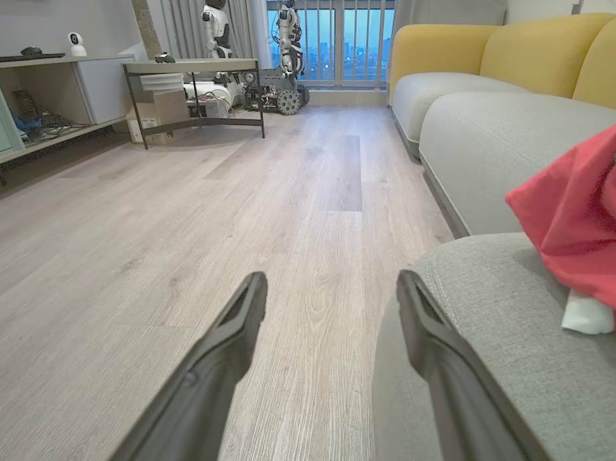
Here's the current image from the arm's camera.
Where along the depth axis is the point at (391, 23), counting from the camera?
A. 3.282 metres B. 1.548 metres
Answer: A. 3.282 metres
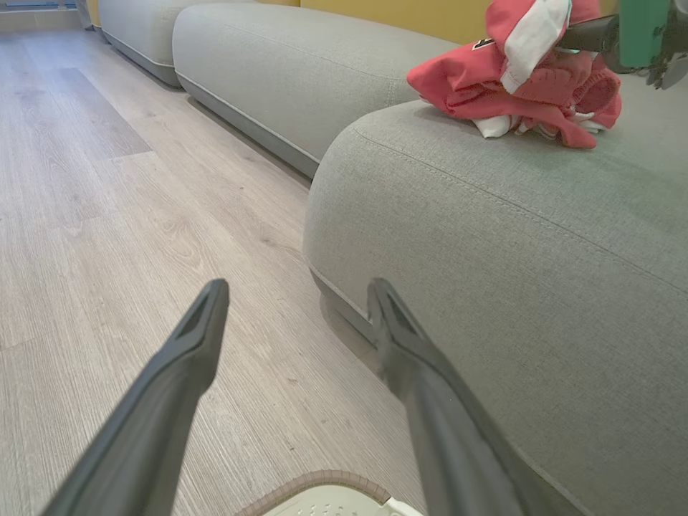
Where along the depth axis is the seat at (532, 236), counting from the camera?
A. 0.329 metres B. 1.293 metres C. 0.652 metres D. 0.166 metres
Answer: A. 0.329 metres
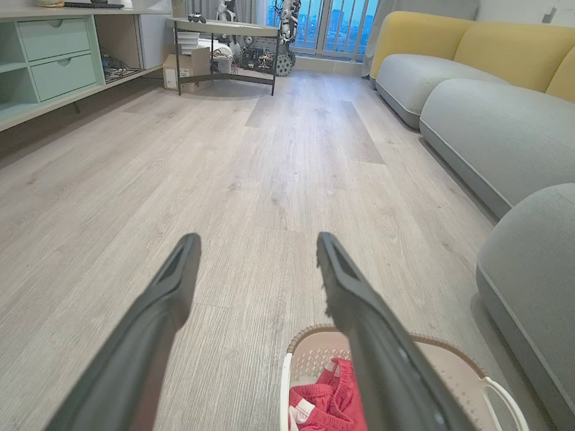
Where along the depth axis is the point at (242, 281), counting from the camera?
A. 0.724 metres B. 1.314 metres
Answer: A. 0.724 metres
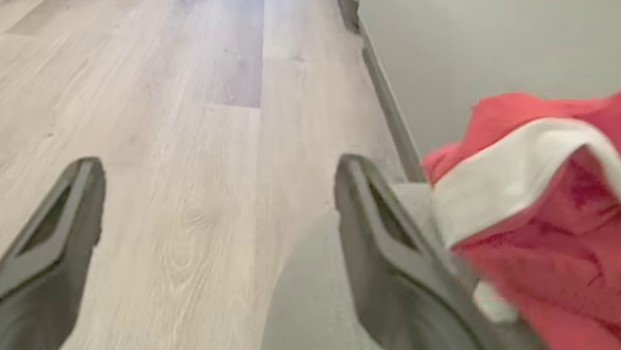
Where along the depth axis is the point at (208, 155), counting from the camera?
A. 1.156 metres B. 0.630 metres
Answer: A. 1.156 metres
